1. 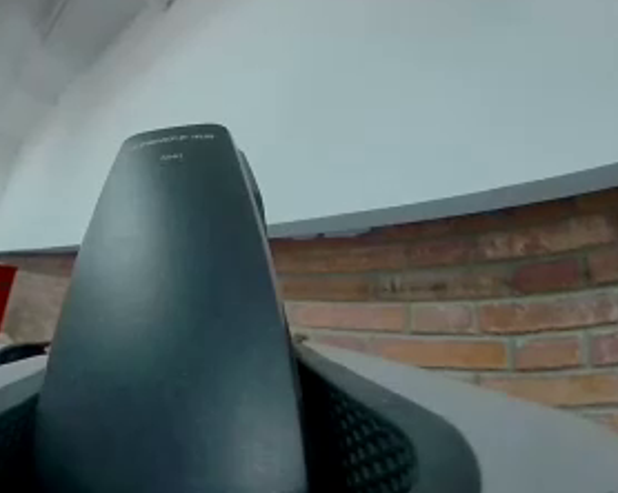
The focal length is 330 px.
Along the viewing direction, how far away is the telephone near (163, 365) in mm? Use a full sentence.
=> The z-distance from the camera to the telephone near (163, 365) is 73 millimeters.
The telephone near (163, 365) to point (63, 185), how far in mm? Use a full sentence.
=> Point (63, 185) lies at a distance from the telephone near (163, 365) of about 2014 millimeters.
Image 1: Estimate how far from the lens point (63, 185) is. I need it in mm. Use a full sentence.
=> The camera is separated from point (63, 185) by 1538 millimeters.
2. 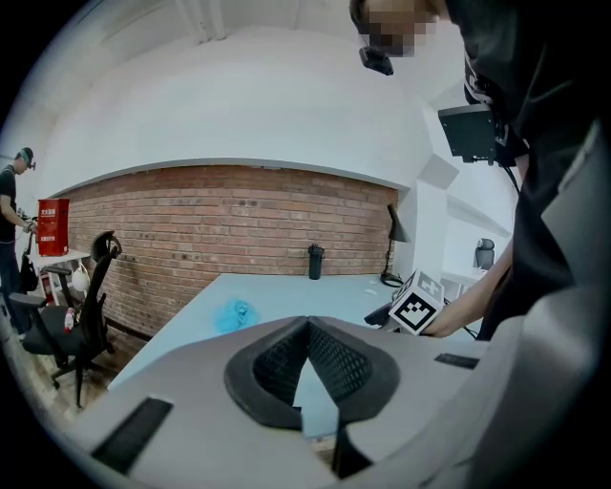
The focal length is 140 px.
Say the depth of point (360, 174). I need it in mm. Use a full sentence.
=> The distance between the lens and point (360, 174) is 797 millimeters.
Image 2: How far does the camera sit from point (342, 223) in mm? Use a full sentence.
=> The camera is separated from point (342, 223) by 947 millimeters.
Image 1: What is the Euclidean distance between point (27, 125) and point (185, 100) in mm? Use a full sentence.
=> The distance separating point (27, 125) and point (185, 100) is roughly 3427 millimeters.
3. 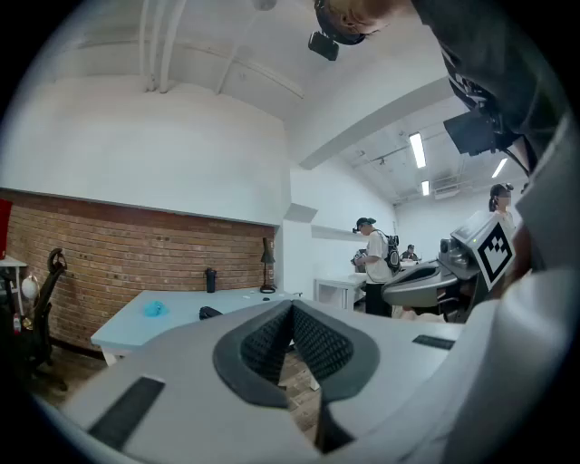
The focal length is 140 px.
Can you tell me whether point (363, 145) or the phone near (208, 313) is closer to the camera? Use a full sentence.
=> Out of point (363, 145) and the phone near (208, 313), closest to the camera is the phone near (208, 313).
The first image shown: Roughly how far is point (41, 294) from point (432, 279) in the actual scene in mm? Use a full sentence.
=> The distance separating point (41, 294) and point (432, 279) is roughly 2067 millimeters.
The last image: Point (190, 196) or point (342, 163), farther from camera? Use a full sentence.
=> From the camera's viewpoint, the farther of point (190, 196) and point (342, 163) is point (342, 163).
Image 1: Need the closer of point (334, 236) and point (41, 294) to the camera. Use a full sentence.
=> Of point (334, 236) and point (41, 294), the lower depth value goes to point (334, 236).
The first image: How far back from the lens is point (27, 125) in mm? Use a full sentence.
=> The camera depth at point (27, 125) is 2781 millimeters.
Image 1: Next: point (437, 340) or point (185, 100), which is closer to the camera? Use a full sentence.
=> Looking at point (437, 340) and point (185, 100), what sits nearer the lens is point (437, 340).
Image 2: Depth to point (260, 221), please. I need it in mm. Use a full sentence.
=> The depth of point (260, 221) is 844 millimeters.
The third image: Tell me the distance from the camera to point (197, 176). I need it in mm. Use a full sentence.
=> The camera depth at point (197, 176) is 1017 millimeters.
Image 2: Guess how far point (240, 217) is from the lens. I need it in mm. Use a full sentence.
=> The depth of point (240, 217) is 818 millimeters.
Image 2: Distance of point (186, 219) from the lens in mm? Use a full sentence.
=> The distance from the camera to point (186, 219) is 750 millimeters.
